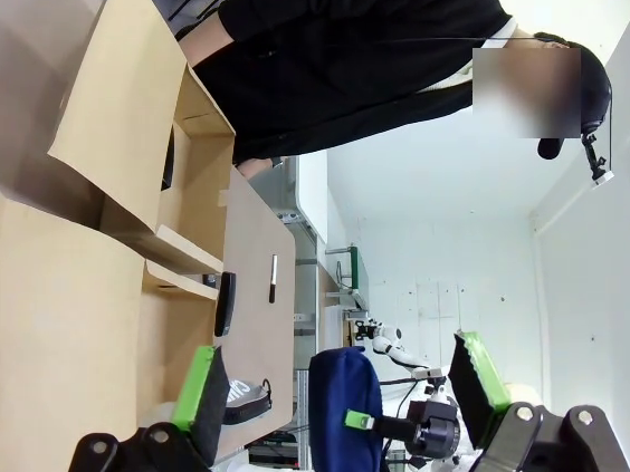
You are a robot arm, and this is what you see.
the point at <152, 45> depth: 15 in
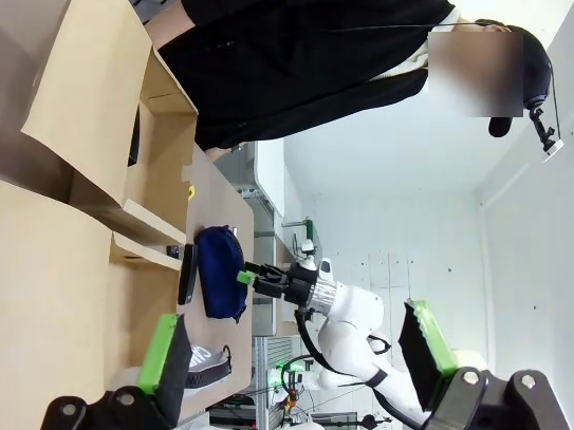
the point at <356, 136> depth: 110 in
